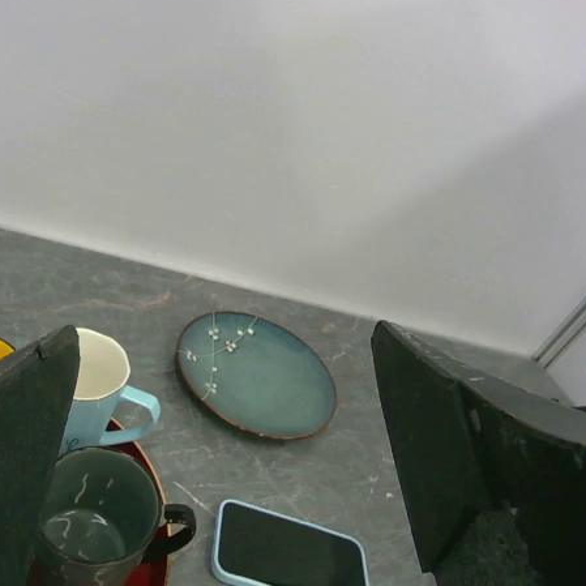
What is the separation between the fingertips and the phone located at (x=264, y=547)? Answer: 392mm
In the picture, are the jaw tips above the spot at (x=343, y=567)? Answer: yes
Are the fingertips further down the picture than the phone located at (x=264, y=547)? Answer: no
